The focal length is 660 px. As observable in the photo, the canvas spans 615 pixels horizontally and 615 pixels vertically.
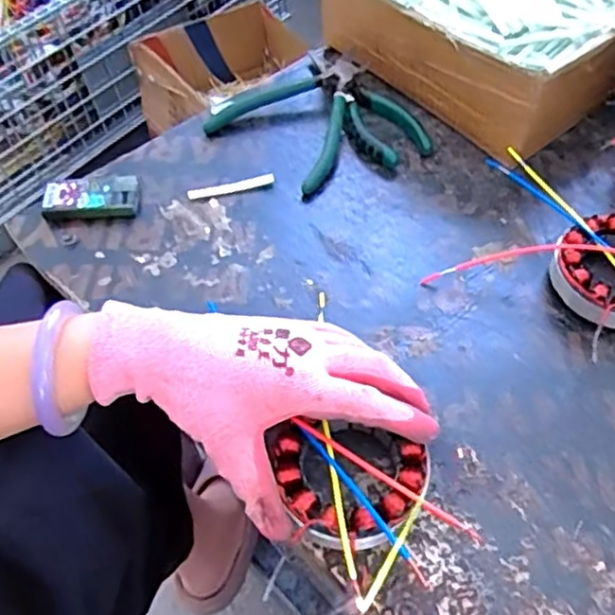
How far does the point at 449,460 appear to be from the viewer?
39.3cm

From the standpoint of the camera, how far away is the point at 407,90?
0.573 m

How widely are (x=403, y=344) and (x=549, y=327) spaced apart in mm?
104

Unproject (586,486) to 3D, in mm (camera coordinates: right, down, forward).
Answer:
(167, 107, 381)

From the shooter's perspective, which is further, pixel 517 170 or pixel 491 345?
pixel 517 170

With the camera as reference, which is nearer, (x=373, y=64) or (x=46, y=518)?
(x=46, y=518)

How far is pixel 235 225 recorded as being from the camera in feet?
1.672

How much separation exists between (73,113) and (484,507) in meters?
1.067

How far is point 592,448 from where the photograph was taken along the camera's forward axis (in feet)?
1.297

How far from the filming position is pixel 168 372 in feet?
1.083

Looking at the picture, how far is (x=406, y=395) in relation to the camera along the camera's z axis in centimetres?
36.0

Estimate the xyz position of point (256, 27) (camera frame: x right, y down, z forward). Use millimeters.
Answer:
(-90, -505, 1224)

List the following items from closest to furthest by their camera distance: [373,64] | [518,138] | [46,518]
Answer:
[46,518] → [518,138] → [373,64]

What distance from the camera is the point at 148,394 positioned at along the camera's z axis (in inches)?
13.35

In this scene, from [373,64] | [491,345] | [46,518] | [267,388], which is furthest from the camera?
[373,64]

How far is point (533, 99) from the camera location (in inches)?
18.91

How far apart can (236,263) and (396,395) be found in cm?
18.2

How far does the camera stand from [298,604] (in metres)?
0.745

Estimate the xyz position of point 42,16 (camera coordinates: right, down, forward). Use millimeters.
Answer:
(-419, -462, 1103)

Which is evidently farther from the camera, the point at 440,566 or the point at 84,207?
the point at 84,207

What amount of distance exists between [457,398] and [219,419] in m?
0.162

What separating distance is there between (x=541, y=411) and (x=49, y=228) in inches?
14.86

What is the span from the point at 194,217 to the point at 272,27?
853 millimetres
